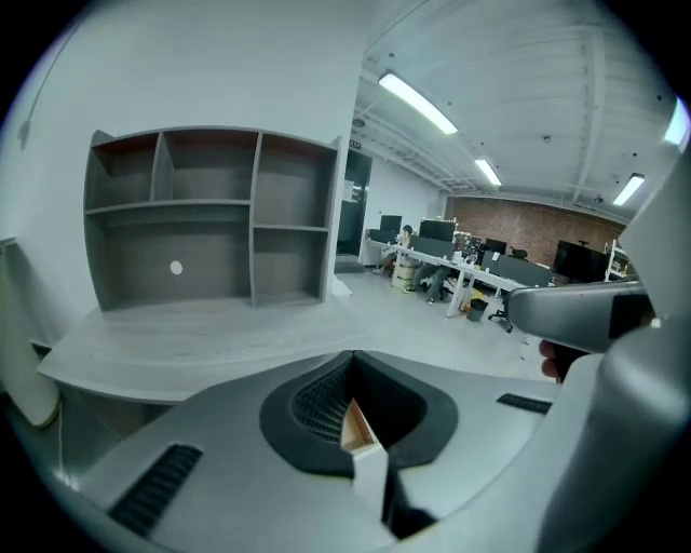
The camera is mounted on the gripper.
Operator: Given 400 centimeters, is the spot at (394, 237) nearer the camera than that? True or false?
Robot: true
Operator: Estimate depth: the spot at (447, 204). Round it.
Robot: Roughly 419 centimeters.
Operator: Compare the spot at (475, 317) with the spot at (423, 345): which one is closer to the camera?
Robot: It's the spot at (423, 345).
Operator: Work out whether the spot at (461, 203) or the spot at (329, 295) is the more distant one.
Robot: That's the spot at (461, 203).
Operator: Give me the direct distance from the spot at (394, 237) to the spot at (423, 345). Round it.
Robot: 197 centimeters or so.
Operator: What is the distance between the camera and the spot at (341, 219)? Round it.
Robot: Close to 334 centimeters.
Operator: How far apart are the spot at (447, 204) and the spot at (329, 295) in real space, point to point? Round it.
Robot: Estimated: 514 centimeters.
